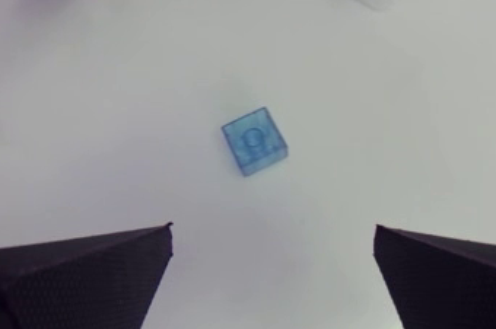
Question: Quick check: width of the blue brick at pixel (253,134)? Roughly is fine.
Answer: Somewhere near 0.03 m.

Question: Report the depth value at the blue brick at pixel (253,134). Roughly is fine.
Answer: It's about 0.21 m away.

